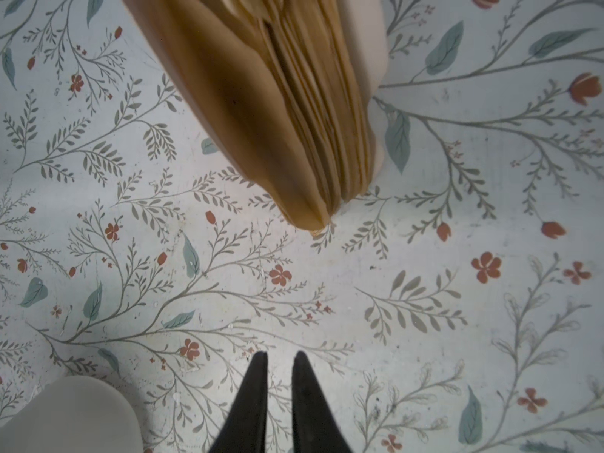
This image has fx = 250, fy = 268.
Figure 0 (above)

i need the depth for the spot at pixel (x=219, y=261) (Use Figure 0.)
approximately 182 mm
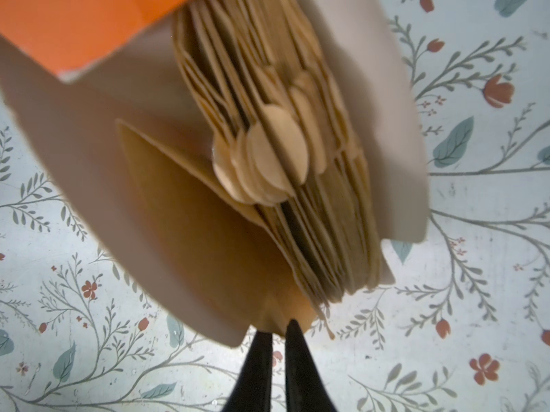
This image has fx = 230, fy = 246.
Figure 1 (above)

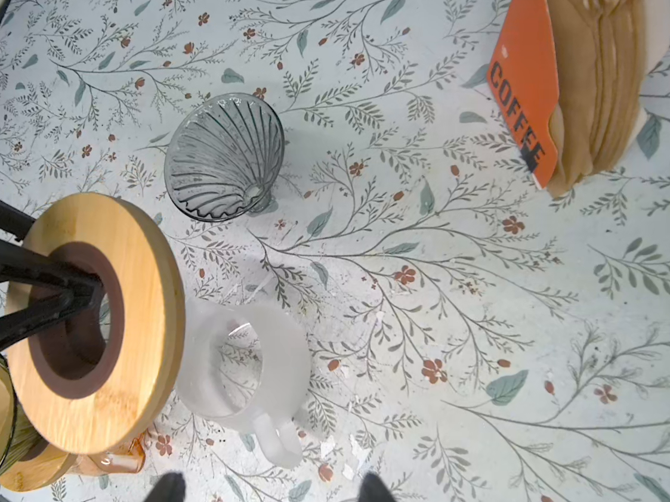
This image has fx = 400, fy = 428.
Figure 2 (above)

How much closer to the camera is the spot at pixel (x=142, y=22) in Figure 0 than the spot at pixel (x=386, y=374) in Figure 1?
80 mm
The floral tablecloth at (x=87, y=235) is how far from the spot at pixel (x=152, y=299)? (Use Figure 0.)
approximately 74 mm
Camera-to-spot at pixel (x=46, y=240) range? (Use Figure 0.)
approximately 197 mm
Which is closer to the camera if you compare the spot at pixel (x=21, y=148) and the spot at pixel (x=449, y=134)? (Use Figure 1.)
the spot at pixel (x=449, y=134)
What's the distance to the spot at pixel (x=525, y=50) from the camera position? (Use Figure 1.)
approximately 123 mm
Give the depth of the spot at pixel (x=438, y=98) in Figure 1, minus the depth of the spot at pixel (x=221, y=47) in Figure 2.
-336 mm
